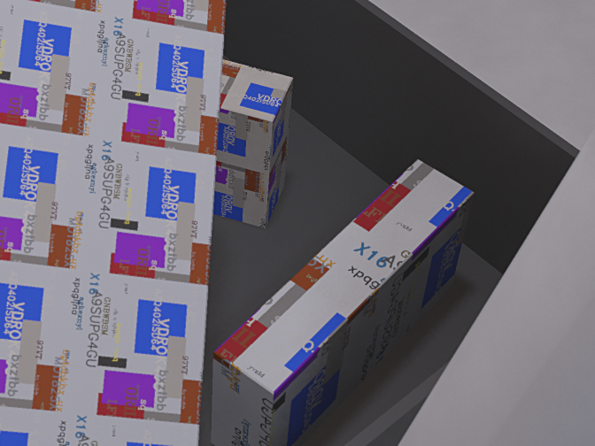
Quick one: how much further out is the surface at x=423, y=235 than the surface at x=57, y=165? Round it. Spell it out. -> Eleven centimetres.
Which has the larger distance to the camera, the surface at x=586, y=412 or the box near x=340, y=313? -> The box near x=340, y=313.
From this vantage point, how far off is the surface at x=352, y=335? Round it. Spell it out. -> Sixty-eight centimetres.
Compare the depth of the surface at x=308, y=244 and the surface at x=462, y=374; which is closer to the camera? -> The surface at x=462, y=374.
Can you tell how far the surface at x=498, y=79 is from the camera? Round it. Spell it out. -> Ninety-one centimetres.
